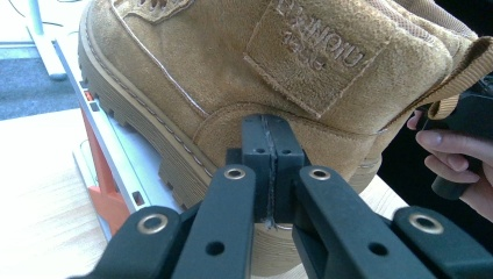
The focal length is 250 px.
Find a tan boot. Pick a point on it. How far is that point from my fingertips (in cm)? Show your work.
Where the fingertips would meet: at (257, 128), depth: about 10.8 cm
Tan boot: at (192, 64), depth: about 14.4 cm
Ahead = object depth - fingertip depth = 14.4 - 10.8 = 3.6 cm
Right of the fingertips: about -3.5 cm
Down from the fingertips: about -3.8 cm
Distance = sqrt(ahead^2 + right^2 + down^2) = sqrt(3.6^2 + (-3.5)^2 + (-3.8)^2) = 6.3 cm
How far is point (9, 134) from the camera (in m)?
0.320
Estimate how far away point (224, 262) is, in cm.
4.8
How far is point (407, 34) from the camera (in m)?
0.100
